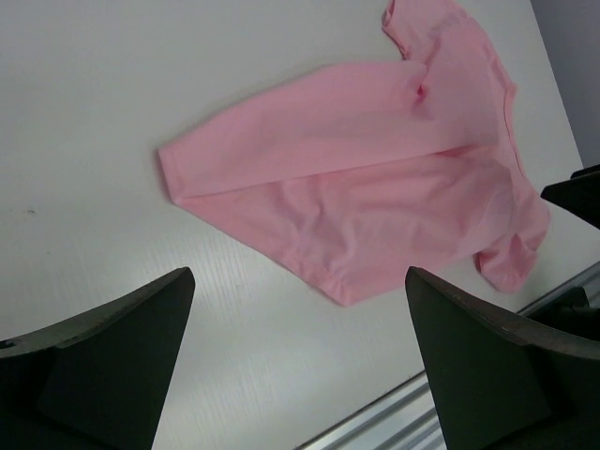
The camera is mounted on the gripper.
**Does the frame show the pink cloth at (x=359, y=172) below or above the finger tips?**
above

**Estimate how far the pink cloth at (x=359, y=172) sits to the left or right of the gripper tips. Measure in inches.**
right by 2.6

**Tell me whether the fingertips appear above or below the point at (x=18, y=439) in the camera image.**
above

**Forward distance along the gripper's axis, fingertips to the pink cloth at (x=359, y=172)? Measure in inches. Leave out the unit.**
9.0

